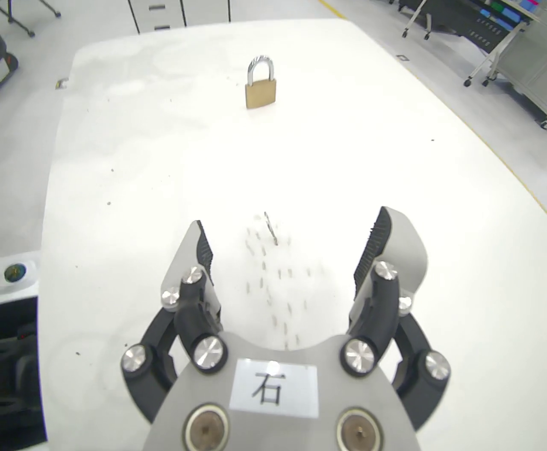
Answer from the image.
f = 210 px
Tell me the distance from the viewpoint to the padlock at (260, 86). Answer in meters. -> Around 0.278m.
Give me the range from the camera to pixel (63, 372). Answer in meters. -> Around 0.141m.
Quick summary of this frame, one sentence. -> A two-jaw gripper reaches over a white tabletop with dark marks between its jaws and a brass-coloured lock standing further back.
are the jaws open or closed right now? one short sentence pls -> The gripper is open.
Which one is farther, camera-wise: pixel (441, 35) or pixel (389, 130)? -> Pixel (441, 35).
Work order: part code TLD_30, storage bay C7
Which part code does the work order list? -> TLD_30
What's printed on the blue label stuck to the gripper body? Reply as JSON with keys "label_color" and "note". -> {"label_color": "white", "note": "The label is white, not blue; it has the character 石 on it."}
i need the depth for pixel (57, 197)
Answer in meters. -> Around 0.213m.
